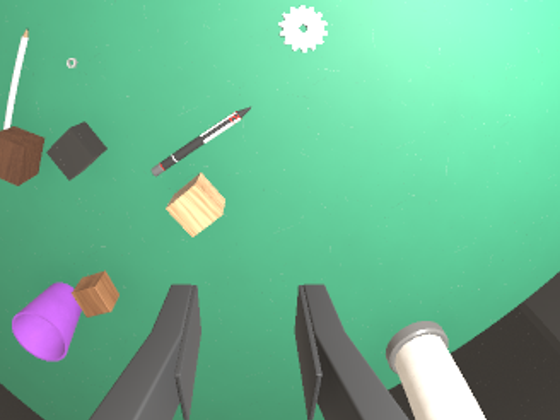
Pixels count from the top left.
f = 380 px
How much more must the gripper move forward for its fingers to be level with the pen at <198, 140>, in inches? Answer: 9.9 in from the fingertips.
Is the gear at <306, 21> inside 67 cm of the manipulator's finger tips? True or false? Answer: true
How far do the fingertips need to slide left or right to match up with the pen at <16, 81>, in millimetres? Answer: 251 mm to the left, approximately.
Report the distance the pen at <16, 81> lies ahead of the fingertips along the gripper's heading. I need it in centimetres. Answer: About 25.9 cm.
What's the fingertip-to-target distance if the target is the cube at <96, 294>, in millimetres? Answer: roughly 325 mm
